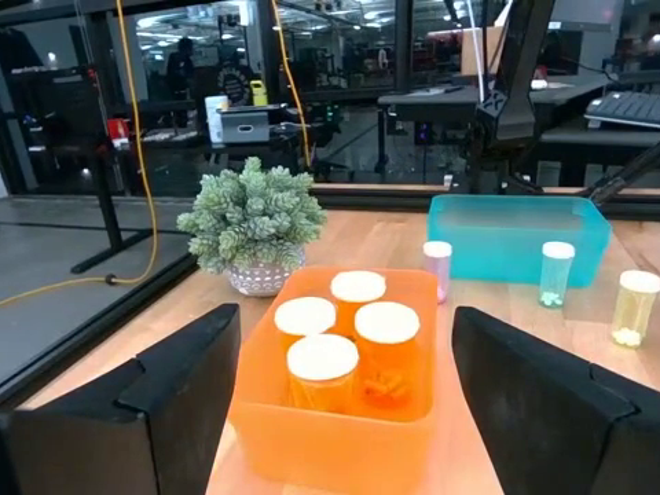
**Question:** remaining TCP advance to the white cap at (322, 355)?
**Answer:** 15 cm

**Question:** Does the hand's line of travel pass the white cap at (322, 355) at a distance of 5 cm or less?
**Answer:** No

**Question:** Would moving the gripper 7 cm in its pointing direction leave it still before the orange bin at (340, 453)?
**Answer:** Yes

